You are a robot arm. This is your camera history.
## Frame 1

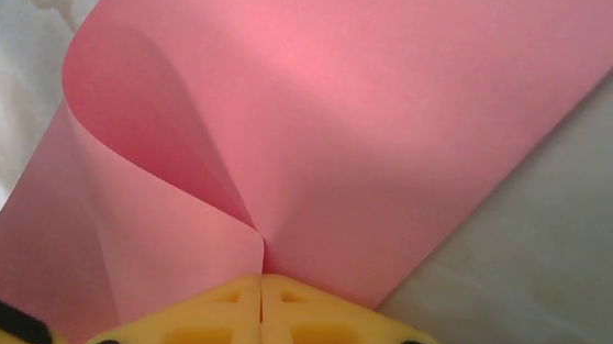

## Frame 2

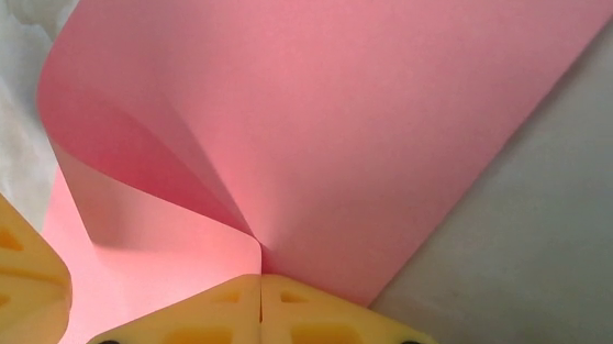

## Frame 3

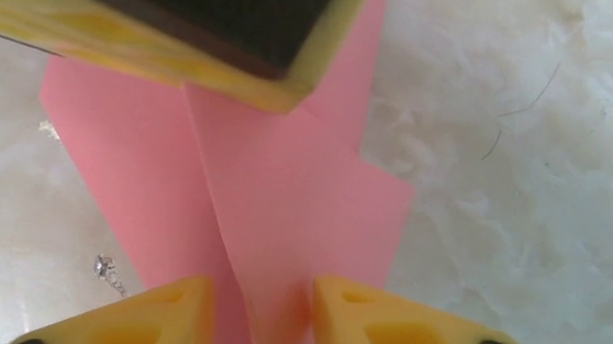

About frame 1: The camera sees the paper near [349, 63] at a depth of seventy-four millimetres.
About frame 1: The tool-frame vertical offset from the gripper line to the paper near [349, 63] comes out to fifty-one millimetres up.
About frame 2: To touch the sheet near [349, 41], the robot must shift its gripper fourteen millimetres to the right, fifty-five millimetres up and four millimetres forward.
